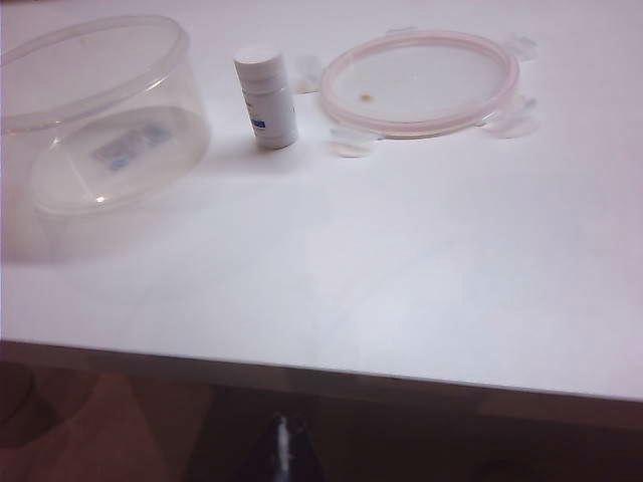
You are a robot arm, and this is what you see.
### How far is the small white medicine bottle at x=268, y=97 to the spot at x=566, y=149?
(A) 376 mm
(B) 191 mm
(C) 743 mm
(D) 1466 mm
(B)

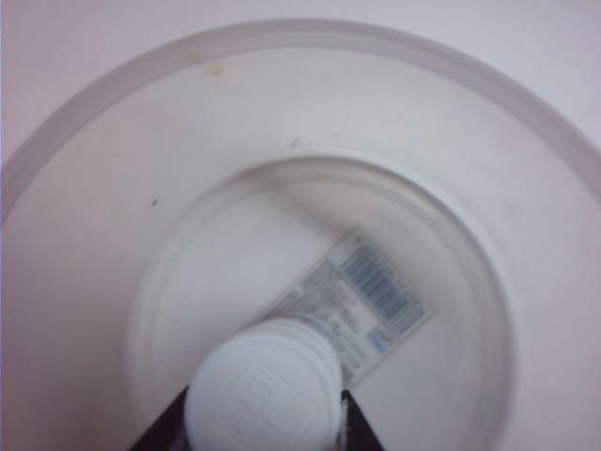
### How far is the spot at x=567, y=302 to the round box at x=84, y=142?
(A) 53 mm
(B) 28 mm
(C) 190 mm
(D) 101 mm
(C)

